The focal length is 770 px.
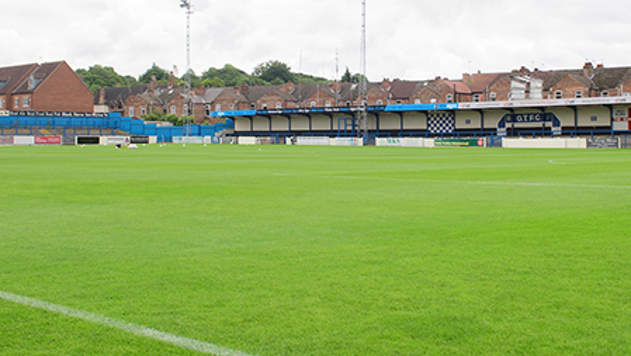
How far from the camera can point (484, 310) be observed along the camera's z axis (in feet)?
18.5

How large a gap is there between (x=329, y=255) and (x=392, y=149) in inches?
2043

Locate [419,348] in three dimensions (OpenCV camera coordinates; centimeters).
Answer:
(64, 104, 466)

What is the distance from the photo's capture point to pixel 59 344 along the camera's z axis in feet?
16.1

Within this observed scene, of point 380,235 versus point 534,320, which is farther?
point 380,235

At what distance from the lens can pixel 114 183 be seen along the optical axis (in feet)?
66.3

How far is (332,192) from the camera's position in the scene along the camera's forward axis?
56.3ft

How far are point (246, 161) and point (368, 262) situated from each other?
2967 centimetres

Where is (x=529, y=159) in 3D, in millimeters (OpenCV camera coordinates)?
(10520, -888, 37223)

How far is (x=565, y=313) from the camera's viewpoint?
17.9 ft

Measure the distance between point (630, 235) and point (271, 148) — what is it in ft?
196

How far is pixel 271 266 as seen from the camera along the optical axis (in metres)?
7.57

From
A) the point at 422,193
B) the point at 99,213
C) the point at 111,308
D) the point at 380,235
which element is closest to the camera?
the point at 111,308

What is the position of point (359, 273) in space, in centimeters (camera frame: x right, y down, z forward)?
(41, 89, 713)

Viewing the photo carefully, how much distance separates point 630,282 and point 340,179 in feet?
50.8

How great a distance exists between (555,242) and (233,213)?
219 inches

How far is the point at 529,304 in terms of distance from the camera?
5.76 m

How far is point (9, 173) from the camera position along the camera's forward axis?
2510 centimetres

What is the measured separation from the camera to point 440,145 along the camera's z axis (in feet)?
241

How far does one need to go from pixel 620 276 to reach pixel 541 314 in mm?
1765

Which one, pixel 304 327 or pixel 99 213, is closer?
pixel 304 327

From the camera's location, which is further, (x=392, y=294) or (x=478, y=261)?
(x=478, y=261)

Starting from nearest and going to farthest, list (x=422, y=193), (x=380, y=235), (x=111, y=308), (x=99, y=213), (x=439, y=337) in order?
(x=439, y=337) < (x=111, y=308) < (x=380, y=235) < (x=99, y=213) < (x=422, y=193)
